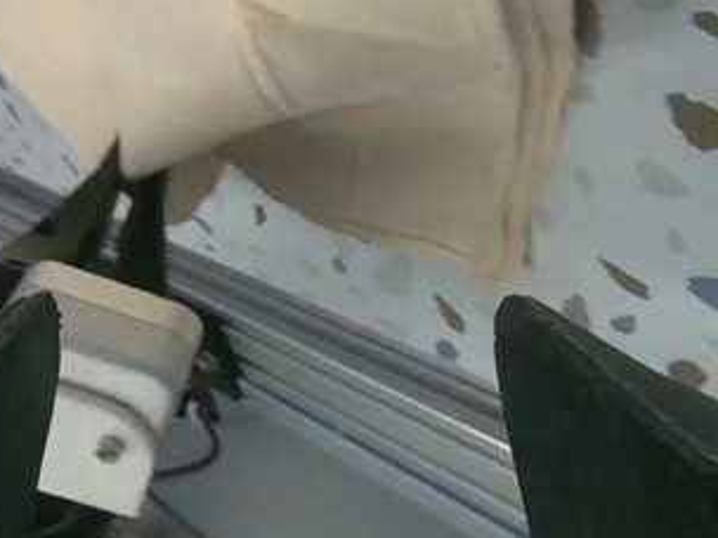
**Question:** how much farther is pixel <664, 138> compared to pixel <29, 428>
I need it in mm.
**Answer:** 125 millimeters

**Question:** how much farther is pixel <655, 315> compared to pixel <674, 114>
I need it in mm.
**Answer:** 54 millimeters

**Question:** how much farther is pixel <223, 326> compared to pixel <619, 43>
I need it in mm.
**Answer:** 318 millimeters

